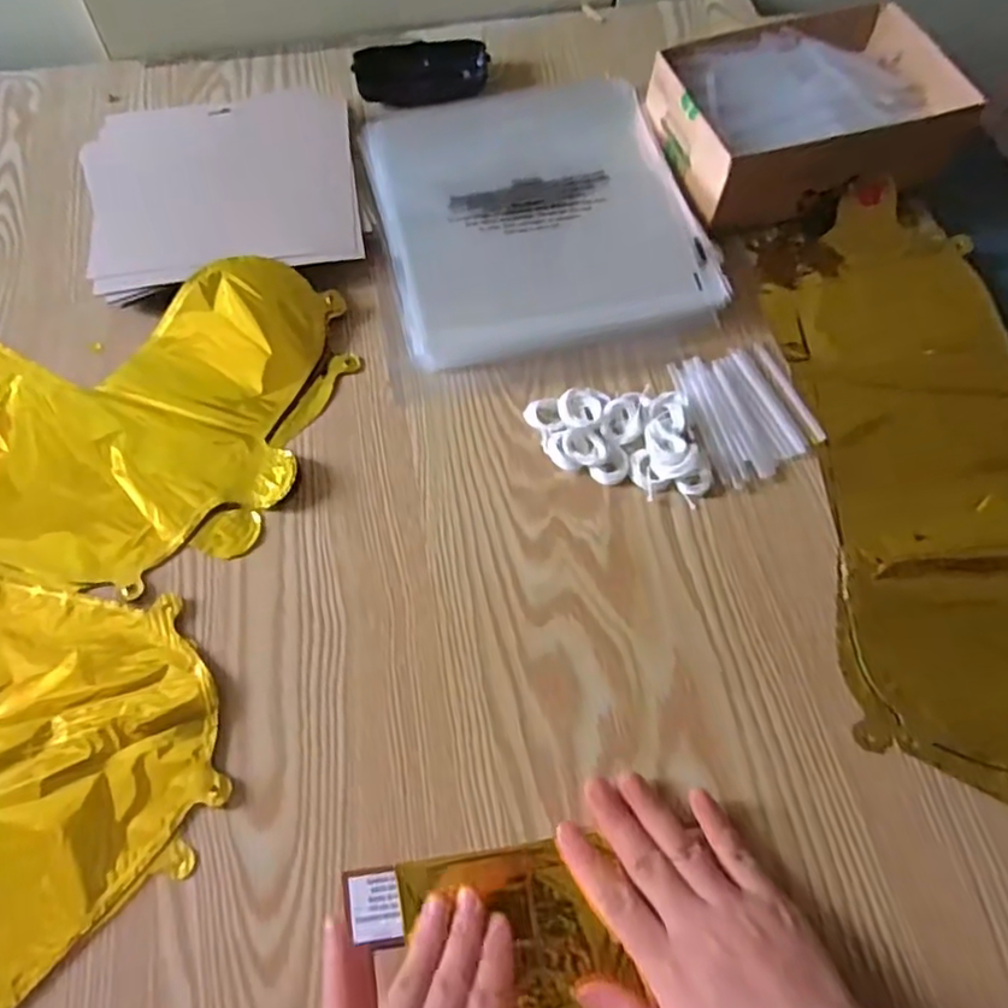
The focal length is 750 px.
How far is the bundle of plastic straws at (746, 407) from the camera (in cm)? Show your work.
Opposite edges: (696, 356), (756, 481)
Real size ~ 8.9 cm
Size in the image = sqrt((756 - 696)**2 + (481 - 356)**2) = 139 px
Distance from the camera = focal length * real size / size in the image = 750 * 8.9 / 139 = 48.0 cm
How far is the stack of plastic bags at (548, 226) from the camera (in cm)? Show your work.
Opposite edges: (402, 328), (721, 256)
Real size ~ 24.0 cm
Size in the image = sqrt((721 - 402)**2 + (328 - 256)**2) = 327 px
Distance from the camera = focal length * real size / size in the image = 750 * 24.0 / 327 = 55.0 cm
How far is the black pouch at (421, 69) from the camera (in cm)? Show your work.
Opposite edges: (354, 79), (491, 62)
Real size ~ 11.7 cm
Size in the image = sqrt((491 - 354)**2 + (79 - 62)**2) = 138 px
Distance from the camera = focal length * real size / size in the image = 750 * 11.7 / 138 = 63.6 cm
